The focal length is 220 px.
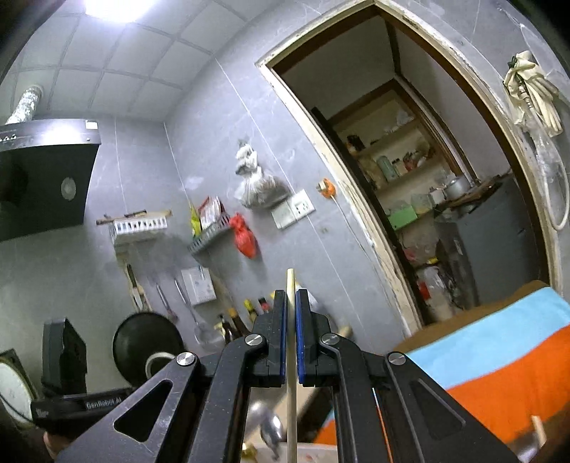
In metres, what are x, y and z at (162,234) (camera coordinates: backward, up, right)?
(-0.931, 0.029, -0.601)

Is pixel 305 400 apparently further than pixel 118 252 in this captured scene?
No

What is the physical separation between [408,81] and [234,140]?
1.636 m

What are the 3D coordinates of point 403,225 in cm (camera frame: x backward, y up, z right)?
(-165.7, 12.2, 97.8)

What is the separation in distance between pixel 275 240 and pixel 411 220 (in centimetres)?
131.8

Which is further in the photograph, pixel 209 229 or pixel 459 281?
pixel 459 281

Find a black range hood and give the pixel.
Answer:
(42, 178)

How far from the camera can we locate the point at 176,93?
1.026m

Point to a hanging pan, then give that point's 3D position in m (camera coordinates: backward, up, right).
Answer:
(146, 342), at (-0.606, -0.368, -0.509)

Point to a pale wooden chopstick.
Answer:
(291,356)

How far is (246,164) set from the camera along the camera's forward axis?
31.75 inches

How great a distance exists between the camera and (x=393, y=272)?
0.701 meters

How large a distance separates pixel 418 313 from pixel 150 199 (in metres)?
1.334

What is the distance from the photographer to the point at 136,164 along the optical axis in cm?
92.8

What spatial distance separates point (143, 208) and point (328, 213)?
85.7 cm

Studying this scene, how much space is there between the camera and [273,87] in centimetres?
79.6

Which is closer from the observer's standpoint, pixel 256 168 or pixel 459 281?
pixel 256 168

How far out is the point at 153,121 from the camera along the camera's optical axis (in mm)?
1132

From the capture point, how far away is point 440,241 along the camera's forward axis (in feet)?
4.411

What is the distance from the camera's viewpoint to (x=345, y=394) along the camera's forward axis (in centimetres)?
5.2
